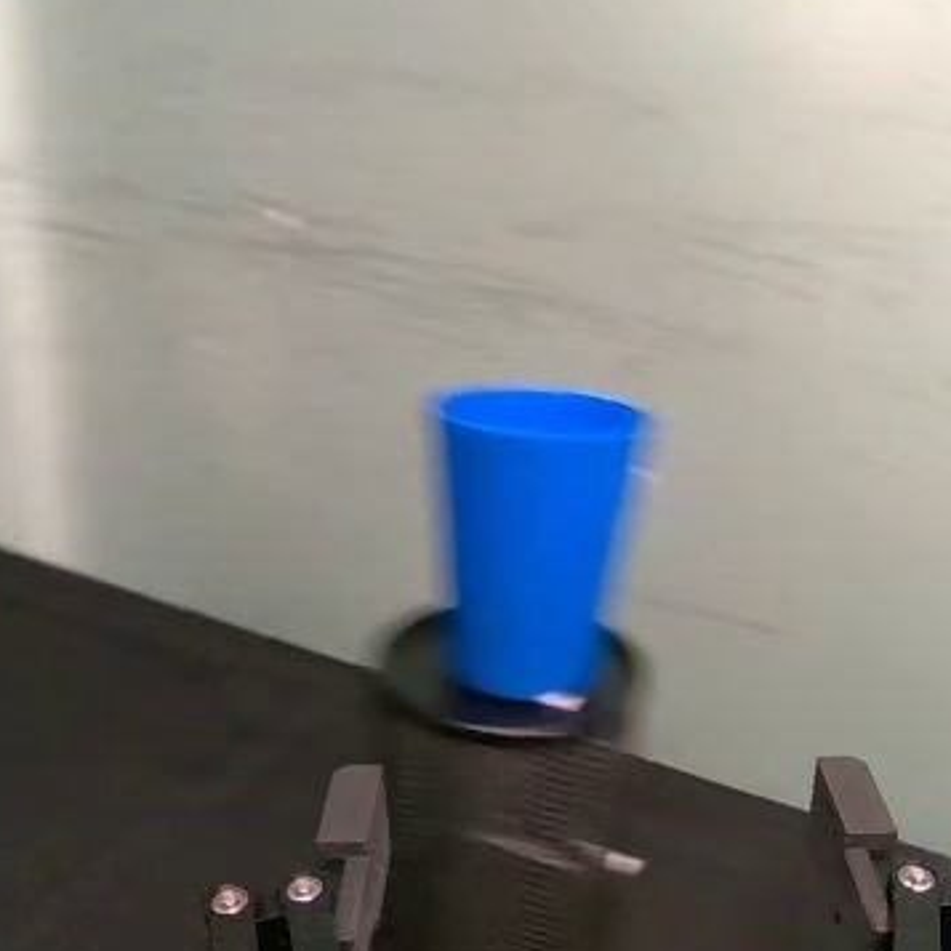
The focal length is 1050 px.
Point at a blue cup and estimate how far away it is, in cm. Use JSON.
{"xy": [534, 536], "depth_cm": 28.5}
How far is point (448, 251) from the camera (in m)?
0.754
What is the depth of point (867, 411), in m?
0.638
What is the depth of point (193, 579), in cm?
96.5
